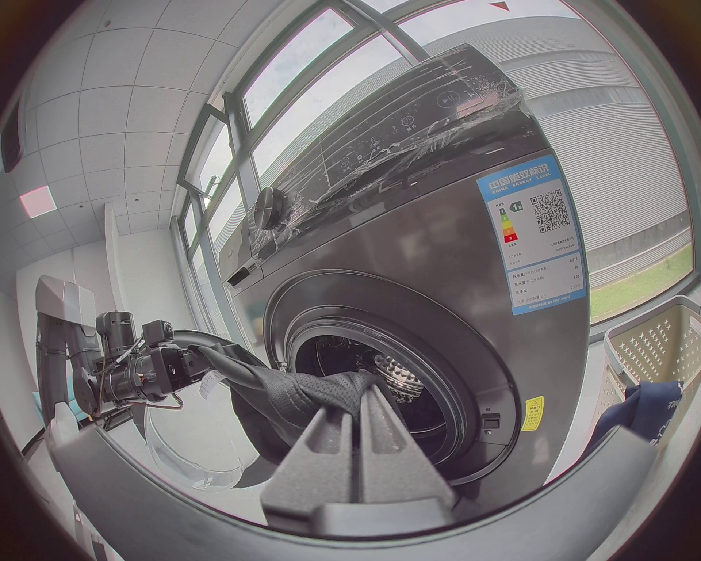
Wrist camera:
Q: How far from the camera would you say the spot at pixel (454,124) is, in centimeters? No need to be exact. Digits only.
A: 10
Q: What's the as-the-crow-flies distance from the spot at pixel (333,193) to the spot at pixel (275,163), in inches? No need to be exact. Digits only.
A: 59
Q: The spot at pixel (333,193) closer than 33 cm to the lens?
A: yes
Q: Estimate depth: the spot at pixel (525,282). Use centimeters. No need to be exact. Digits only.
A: 11
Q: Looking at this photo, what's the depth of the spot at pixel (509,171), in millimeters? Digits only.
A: 101
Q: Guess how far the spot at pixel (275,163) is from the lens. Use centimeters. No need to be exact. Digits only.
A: 129
